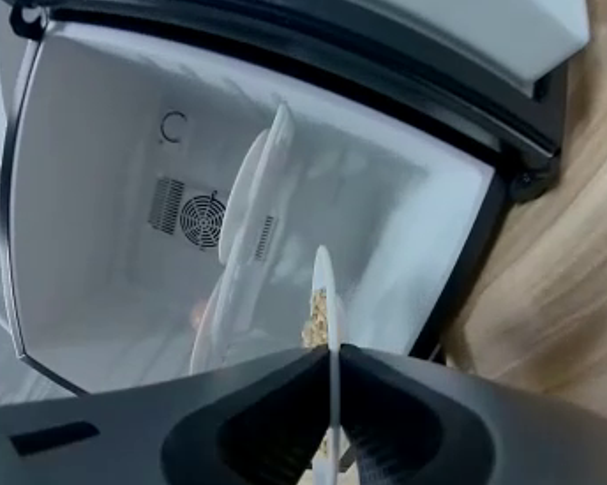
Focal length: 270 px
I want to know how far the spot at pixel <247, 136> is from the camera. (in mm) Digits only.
367
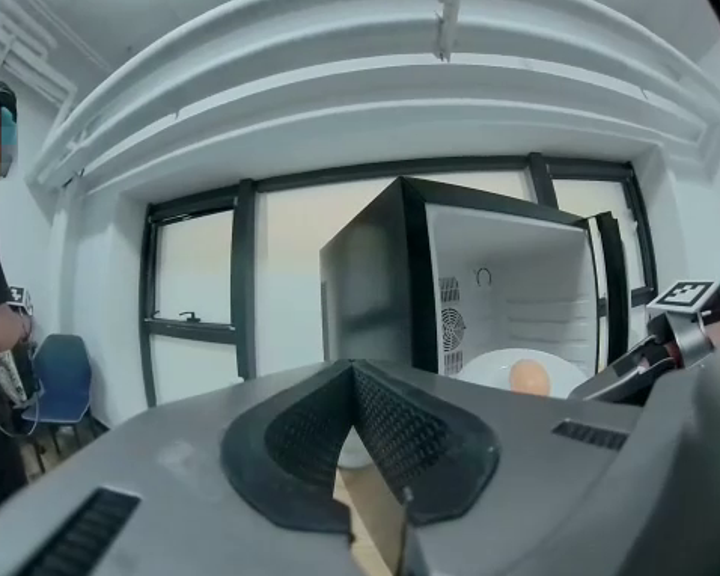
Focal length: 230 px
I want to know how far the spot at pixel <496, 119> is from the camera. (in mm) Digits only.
743
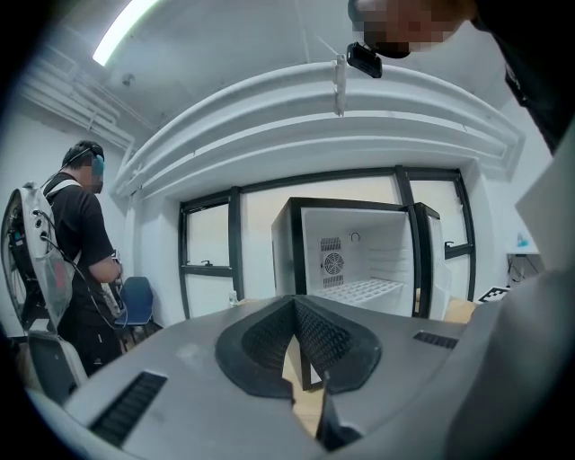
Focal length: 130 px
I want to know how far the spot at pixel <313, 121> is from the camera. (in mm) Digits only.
838
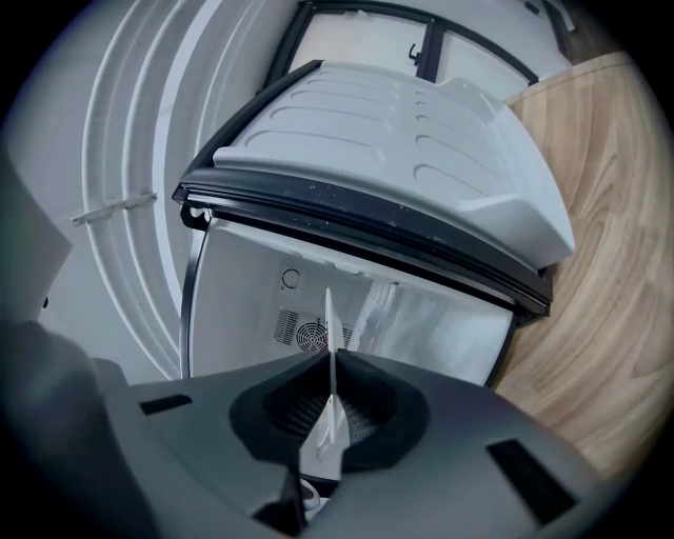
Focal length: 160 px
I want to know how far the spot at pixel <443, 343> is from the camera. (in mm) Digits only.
255
